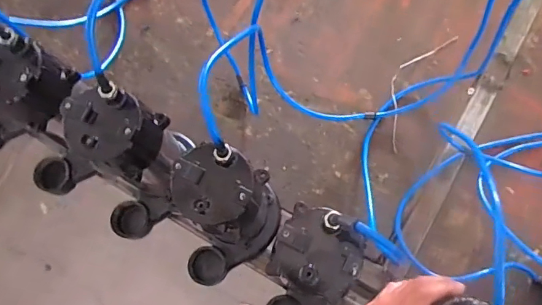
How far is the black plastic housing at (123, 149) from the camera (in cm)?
54.7
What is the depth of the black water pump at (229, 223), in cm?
54.1
